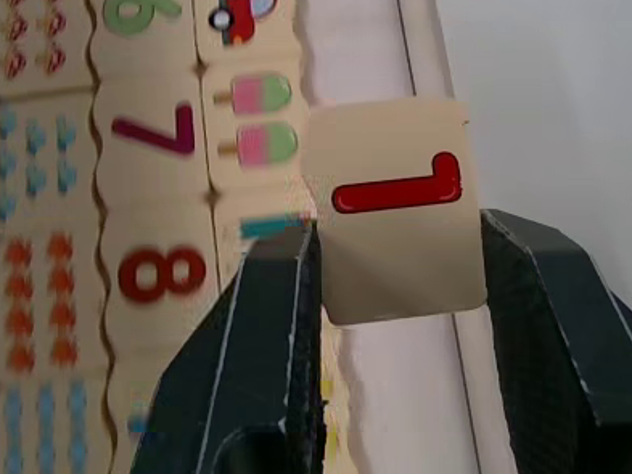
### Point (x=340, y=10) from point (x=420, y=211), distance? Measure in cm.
9.4

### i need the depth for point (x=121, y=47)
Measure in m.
0.167

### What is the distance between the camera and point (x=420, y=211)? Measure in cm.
9.5

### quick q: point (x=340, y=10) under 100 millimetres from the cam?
No

